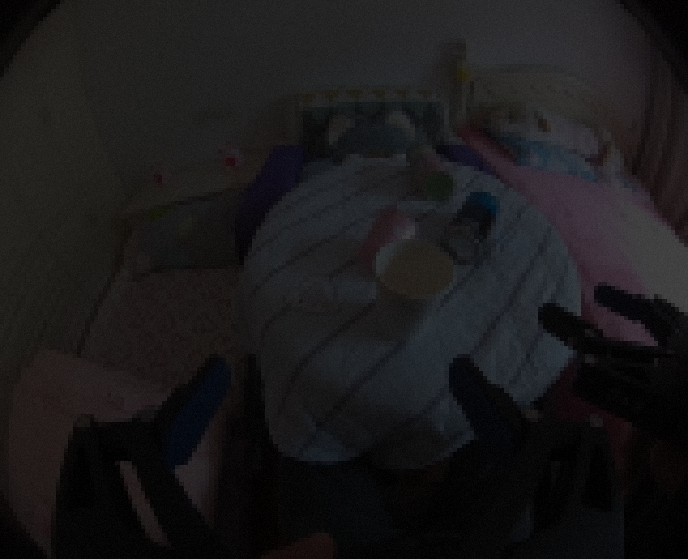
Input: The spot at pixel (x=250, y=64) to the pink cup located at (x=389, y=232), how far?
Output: Approx. 1278 mm.
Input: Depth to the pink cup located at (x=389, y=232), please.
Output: Approx. 303 mm.
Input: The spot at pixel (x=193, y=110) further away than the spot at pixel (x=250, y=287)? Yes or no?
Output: Yes.
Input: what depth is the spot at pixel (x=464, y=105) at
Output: Approx. 992 mm.
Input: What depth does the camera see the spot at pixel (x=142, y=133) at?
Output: Approx. 1088 mm.
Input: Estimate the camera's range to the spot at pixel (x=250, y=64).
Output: Approx. 913 mm.
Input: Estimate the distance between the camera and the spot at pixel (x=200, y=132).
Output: Approx. 1160 mm.
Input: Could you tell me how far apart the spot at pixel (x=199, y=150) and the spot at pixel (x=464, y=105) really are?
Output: Approx. 1459 mm.
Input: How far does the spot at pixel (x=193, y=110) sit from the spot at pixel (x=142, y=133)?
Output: Approx. 413 mm.
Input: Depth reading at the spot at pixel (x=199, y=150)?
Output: Approx. 1243 mm.
